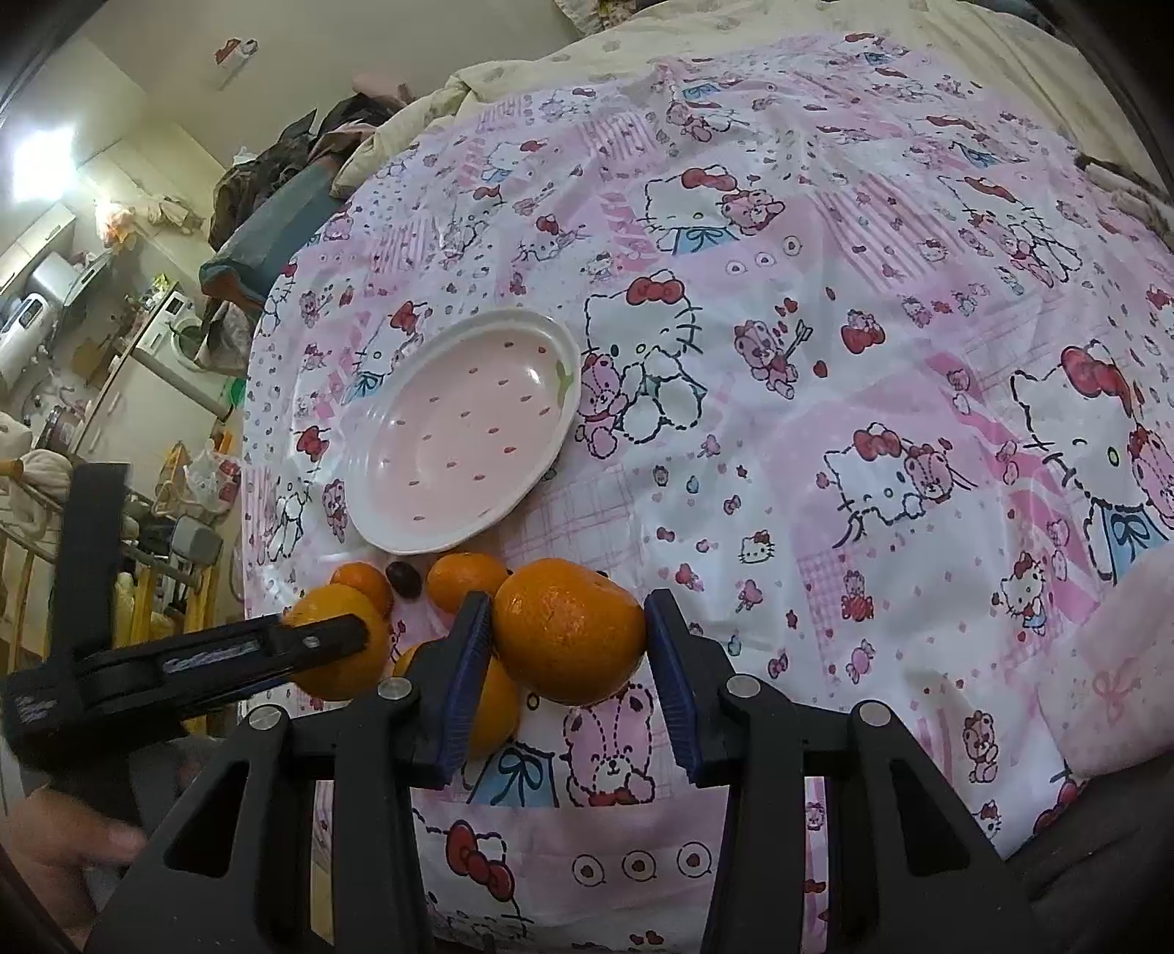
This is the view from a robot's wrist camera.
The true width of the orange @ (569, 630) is 41 mm.
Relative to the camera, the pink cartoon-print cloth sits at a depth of 191 mm.
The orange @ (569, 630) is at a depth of 108 mm.
